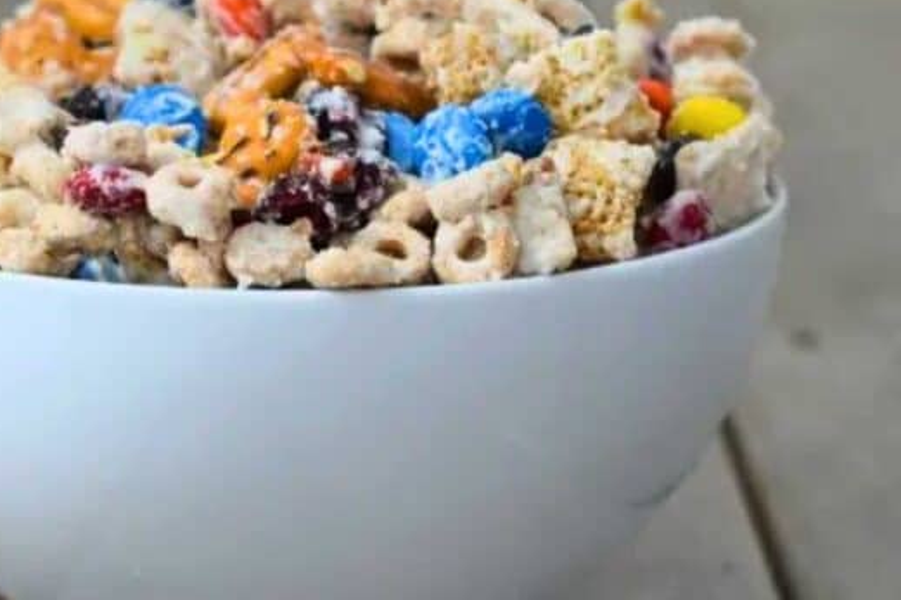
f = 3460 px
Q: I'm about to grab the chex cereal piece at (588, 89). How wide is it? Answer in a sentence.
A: My estimate is 17 mm.
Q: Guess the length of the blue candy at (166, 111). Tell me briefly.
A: Estimated 12 mm.
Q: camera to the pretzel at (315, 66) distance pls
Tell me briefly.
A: 538 mm or so.
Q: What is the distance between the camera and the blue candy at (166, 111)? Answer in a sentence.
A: Its depth is about 537 mm.
